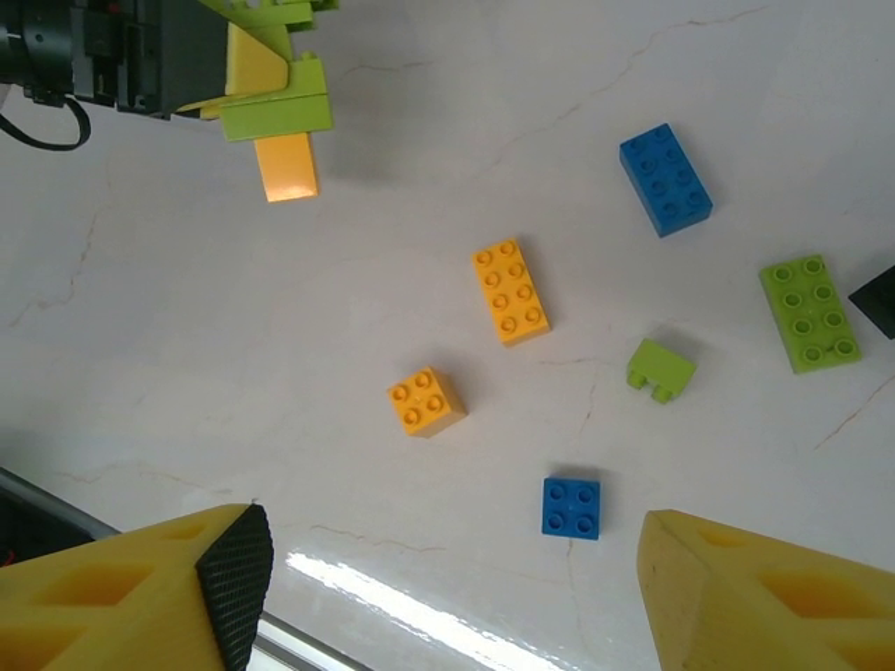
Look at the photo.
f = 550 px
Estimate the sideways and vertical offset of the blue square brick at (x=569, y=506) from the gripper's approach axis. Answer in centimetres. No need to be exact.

In the gripper's own frame, pointing the fingers straight at the blue square brick at (x=569, y=506) calls for a shift of 7 cm to the right and 15 cm down.

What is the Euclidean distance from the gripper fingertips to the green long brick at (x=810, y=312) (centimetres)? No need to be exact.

30 cm, roughly.

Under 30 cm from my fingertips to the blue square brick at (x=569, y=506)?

Yes

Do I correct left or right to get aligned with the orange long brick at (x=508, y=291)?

Right, that's it.

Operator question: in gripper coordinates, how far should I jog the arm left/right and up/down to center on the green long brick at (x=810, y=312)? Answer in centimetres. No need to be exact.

The in-plane displacement from the gripper axis to the green long brick at (x=810, y=312) amounts to 20 cm to the right and 5 cm down.

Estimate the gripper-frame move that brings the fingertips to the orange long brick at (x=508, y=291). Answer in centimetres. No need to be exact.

Using the gripper's own axes, the move from the fingertips to the orange long brick at (x=508, y=291) is 4 cm to the right, 6 cm down and 26 cm forward.

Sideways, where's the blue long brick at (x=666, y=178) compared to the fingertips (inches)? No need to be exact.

5 in to the right, approximately.

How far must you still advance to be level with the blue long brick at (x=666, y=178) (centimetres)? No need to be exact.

Approximately 28 cm.

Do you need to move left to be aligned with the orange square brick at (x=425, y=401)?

Yes

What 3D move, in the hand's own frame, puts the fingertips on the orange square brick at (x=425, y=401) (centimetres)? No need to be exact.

You'd move 1 cm to the left, 11 cm down and 20 cm forward.

